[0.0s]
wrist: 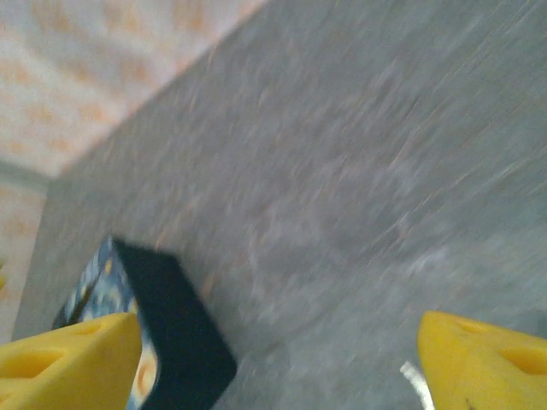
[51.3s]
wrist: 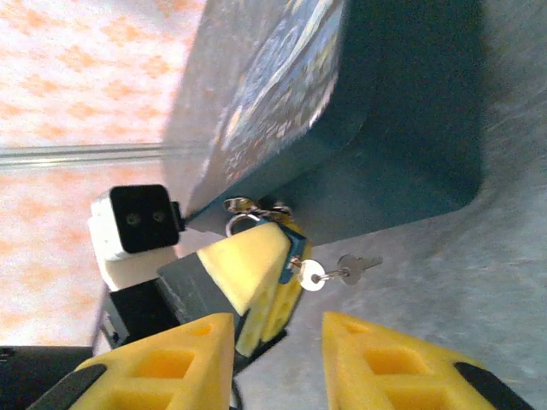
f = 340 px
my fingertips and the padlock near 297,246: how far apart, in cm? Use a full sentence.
The padlock near 297,246 is located 6.2cm from the end effector's fingertips.
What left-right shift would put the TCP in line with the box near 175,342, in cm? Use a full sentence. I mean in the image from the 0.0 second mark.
The horizontal offset in the image from the tool tip to the box near 175,342 is 7.6cm left.
